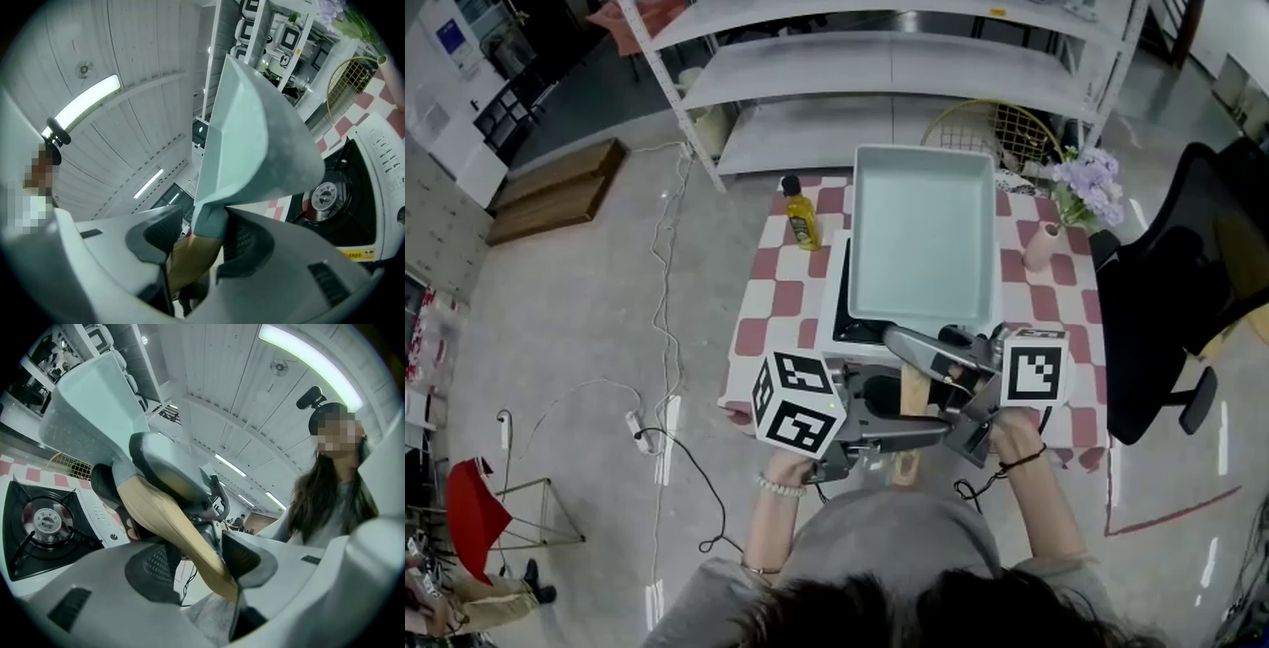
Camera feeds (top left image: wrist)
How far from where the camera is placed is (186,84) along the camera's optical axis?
189.5 centimetres

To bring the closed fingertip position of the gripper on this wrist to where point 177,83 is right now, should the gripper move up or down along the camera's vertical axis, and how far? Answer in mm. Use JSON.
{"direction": "up", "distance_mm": 1766}

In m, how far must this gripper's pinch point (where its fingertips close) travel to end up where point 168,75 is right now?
2.148

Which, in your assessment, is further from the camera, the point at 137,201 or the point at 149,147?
the point at 137,201

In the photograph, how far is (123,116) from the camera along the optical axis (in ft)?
4.287

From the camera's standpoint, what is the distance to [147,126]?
1.879m

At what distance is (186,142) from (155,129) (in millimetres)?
1456

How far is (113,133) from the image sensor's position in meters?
1.317

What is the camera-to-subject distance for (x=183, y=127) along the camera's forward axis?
9.445ft

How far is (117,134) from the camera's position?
1401 millimetres

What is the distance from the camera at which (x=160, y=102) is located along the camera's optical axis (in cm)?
176.1

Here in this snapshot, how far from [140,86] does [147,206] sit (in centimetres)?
435.5

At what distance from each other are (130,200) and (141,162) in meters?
1.636

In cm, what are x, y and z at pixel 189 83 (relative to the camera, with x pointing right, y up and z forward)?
(-30.5, 181.1, 187.6)

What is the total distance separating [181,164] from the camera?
13.807 ft

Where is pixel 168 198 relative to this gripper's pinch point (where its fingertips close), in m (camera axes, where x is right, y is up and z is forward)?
(-1.497, -1.658, 3.957)

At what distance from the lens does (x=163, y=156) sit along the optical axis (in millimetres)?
2656

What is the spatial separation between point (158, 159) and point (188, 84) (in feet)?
6.818

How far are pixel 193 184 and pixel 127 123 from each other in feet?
10.715

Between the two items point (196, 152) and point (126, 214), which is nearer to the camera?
point (126, 214)

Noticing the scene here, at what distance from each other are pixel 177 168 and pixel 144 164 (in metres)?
1.767

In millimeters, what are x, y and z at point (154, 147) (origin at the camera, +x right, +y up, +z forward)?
(-1284, 363, 2456)

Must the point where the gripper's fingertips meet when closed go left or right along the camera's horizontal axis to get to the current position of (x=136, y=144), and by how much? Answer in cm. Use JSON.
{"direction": "left", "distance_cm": 145.0}

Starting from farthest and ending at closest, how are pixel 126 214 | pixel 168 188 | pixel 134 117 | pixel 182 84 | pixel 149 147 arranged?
1. pixel 168 188
2. pixel 126 214
3. pixel 149 147
4. pixel 182 84
5. pixel 134 117

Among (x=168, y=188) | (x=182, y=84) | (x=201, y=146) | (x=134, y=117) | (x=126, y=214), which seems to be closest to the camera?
(x=134, y=117)

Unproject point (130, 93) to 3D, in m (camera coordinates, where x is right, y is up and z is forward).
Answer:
(-1.092, 1.030, 1.100)
